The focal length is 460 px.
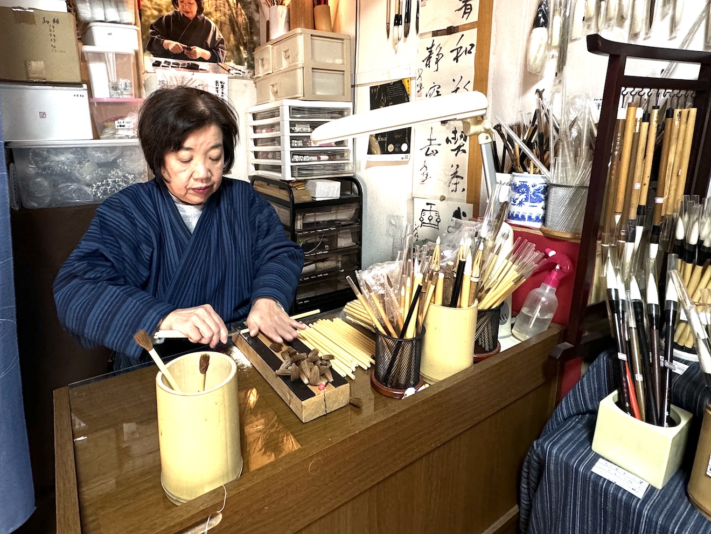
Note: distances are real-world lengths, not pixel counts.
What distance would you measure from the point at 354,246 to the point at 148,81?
1.51 metres

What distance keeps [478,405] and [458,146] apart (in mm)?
1352

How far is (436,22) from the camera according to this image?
80.2 inches

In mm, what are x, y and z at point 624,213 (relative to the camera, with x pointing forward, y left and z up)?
(1186, -649, 130)

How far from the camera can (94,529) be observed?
570 millimetres

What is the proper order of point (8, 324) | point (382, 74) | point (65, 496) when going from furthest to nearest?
point (382, 74) > point (8, 324) > point (65, 496)

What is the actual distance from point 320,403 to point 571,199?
35.7 inches

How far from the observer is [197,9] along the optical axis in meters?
2.54

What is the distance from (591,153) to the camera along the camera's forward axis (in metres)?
1.28

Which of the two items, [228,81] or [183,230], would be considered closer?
[183,230]

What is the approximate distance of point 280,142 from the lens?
252 centimetres

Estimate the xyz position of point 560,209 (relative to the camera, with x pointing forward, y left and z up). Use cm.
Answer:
(131, -56, 16)

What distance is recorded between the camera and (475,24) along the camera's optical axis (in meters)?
1.87

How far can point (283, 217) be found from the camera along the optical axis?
8.48 feet

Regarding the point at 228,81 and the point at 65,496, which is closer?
the point at 65,496

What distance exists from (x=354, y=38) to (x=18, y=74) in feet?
5.46

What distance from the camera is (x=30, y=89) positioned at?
1.57m

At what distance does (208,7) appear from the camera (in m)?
2.57

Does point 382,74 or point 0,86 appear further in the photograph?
point 382,74

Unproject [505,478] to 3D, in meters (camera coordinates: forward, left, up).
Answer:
(1.19, -0.37, -0.53)

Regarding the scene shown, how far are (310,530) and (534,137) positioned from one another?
124cm

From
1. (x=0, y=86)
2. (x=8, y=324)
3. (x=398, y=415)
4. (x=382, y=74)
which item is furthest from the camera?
(x=382, y=74)

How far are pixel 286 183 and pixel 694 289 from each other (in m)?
1.85
